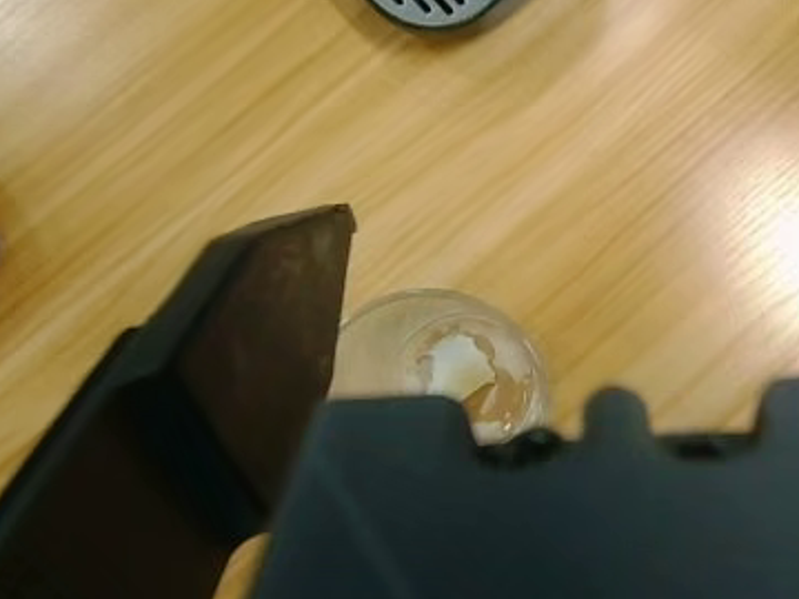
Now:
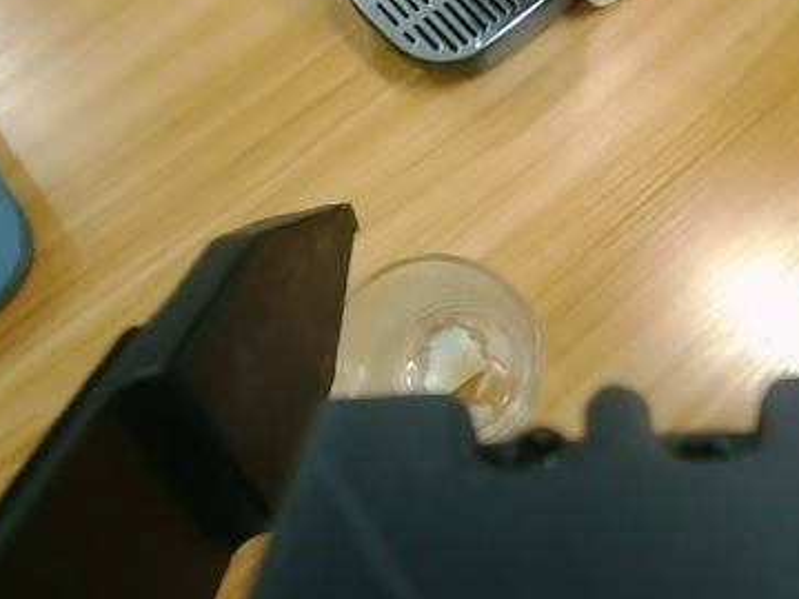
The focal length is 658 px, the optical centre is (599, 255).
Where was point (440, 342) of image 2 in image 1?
[444, 351]
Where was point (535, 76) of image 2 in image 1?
[546, 35]
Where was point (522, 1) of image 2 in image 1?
out of view
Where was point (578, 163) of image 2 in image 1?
[596, 140]
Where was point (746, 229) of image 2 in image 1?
[788, 217]
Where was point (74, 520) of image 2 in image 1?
on the gripper
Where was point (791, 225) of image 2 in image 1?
out of view
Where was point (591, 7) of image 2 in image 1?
out of view
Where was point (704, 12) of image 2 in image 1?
out of view
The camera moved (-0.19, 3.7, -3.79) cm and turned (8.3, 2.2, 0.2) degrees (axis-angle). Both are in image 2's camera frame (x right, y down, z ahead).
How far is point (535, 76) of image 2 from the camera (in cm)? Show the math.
Match in image 1: (546, 35)
Lens distortion: small
Corrected for the turn = (546, 35) rotated by (-8.3, -2.2, -0.2) degrees = (522, 136)
Parallax in y = 136 - 76 = 60 px
Pixels from centre = 136 - 255 = -119 px
Depth = (focal length * move down - pixels from centre * move ahead) / parallax = (658 * 3.7 - (-119) * (-3.79)) / 60 = (2434.6 - 451.01) / 60 = 1983.59 / 60 = 33.1 cm
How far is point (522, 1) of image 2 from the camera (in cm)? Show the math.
Match in image 1: out of view, so can't triangulate
Depth ≈ 31.3 cm
